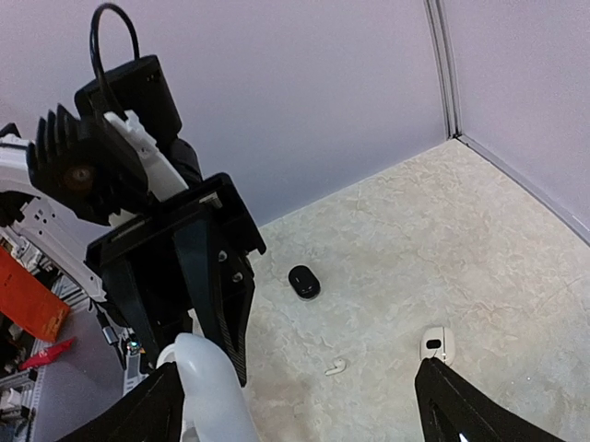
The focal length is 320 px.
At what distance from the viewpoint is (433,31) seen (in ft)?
1.761

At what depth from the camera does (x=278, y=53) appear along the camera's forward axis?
0.520m

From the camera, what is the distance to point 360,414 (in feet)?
1.092

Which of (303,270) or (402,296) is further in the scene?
(303,270)

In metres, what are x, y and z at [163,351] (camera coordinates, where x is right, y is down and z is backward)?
(-0.055, 0.055, -0.116)

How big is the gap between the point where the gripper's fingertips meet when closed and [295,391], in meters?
0.344

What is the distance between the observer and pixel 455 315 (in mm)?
378

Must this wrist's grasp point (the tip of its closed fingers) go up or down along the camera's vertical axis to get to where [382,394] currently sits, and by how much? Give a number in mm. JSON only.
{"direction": "down", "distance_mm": 166}

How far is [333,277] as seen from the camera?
0.508 m

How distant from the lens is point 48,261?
99.2 cm

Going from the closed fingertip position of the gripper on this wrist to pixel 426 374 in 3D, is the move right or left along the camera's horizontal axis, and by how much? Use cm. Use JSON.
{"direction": "right", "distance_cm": 4.1}

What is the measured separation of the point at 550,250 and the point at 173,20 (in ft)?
2.365

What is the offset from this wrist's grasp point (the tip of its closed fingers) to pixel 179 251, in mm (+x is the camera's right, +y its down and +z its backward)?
(-57, -37, -50)

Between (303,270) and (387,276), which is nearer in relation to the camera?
(387,276)

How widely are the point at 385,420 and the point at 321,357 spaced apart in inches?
5.11

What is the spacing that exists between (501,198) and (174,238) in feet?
1.792

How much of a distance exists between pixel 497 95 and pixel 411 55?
0.648 ft

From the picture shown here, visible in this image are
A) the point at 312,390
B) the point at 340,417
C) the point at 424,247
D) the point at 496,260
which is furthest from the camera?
the point at 424,247

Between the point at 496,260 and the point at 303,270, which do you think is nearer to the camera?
the point at 496,260

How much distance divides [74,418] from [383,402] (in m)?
0.601

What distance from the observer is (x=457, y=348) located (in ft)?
1.134

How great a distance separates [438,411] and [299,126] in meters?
0.594

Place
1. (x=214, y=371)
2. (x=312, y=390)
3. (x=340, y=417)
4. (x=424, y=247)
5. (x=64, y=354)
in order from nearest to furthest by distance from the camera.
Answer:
(x=214, y=371), (x=340, y=417), (x=312, y=390), (x=424, y=247), (x=64, y=354)

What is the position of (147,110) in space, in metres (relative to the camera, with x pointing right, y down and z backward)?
(-0.099, -0.073, -0.184)

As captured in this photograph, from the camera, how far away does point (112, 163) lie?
0.351 feet

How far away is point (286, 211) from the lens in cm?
72.7

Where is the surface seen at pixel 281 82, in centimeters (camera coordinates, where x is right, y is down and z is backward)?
(-2.8, -25.9, -55.4)
